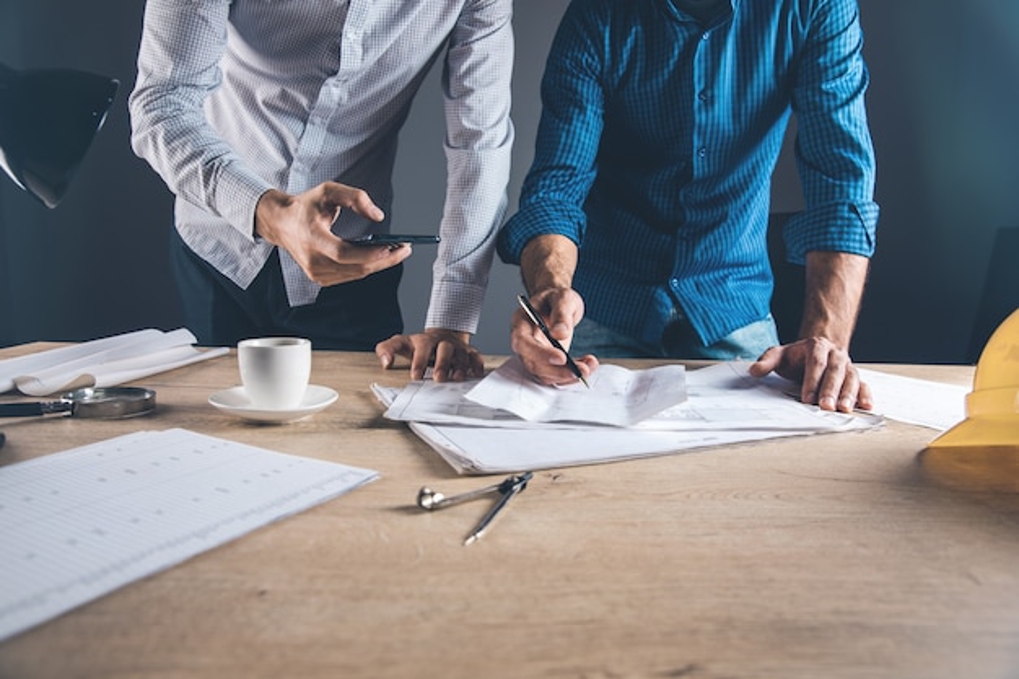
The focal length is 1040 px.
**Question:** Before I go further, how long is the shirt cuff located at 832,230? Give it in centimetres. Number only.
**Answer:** 14.1

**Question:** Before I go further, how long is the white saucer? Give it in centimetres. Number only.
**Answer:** 12.7

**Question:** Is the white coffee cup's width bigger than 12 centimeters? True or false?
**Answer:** False.

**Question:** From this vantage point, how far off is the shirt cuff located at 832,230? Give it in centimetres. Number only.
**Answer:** 158.2

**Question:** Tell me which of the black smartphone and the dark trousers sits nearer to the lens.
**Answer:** black smartphone

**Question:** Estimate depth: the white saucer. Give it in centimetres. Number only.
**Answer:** 101.9

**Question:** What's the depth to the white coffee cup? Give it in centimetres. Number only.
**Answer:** 104.6

